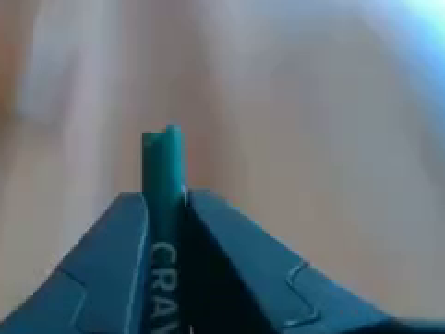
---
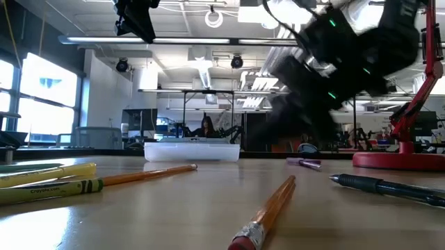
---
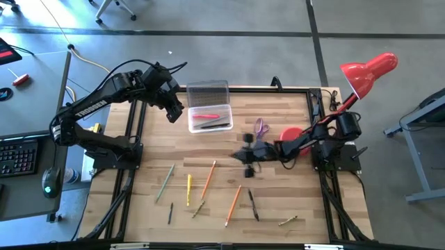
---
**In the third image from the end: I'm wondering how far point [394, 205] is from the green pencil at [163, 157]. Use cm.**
15.0 centimeters.

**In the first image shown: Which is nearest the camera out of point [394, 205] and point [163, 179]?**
Point [163, 179].

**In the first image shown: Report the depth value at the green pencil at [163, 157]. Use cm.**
10.8 centimeters.

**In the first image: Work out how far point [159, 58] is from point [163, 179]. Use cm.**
13.7 centimeters.

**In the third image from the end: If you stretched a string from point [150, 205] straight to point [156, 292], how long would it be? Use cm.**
1.6 centimeters.

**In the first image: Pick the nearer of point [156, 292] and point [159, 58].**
Point [156, 292].

